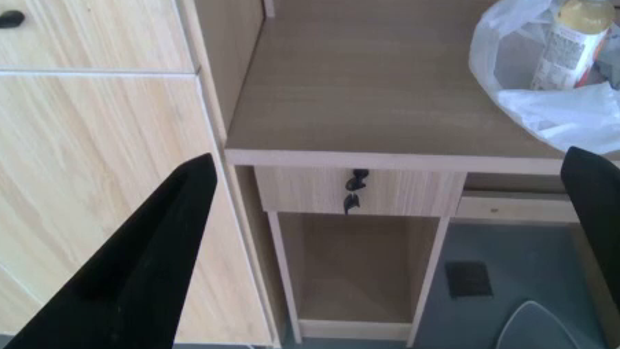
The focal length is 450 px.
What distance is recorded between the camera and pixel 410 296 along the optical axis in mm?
1024

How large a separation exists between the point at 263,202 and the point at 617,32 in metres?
0.595

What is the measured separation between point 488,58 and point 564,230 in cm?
86.1

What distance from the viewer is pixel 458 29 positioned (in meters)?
0.742

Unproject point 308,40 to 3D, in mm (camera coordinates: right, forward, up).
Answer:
(0, 734, 216)

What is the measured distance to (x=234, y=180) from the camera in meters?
0.626

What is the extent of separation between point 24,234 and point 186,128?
385mm

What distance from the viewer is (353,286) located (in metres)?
1.053

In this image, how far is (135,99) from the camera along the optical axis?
532 millimetres

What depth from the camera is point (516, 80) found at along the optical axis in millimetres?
633

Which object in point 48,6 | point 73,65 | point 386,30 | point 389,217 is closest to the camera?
point 48,6

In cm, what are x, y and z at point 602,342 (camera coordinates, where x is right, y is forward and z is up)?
(72.2, 103.0, -41.6)

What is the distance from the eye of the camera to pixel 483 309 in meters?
1.100

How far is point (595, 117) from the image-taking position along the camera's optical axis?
49.9 centimetres

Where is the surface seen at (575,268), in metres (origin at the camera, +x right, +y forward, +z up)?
(0.724, 1.153, -0.258)

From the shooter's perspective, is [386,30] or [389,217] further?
[389,217]

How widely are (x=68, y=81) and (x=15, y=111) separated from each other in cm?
9.2

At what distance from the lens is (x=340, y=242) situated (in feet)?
3.696

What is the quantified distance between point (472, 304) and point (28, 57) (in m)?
1.047

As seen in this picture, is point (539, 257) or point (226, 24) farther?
point (539, 257)

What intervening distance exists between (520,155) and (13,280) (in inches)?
35.23

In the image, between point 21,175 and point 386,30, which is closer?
point 21,175

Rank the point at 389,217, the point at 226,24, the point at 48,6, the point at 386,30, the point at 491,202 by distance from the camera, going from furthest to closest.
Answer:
the point at 389,217, the point at 386,30, the point at 491,202, the point at 226,24, the point at 48,6
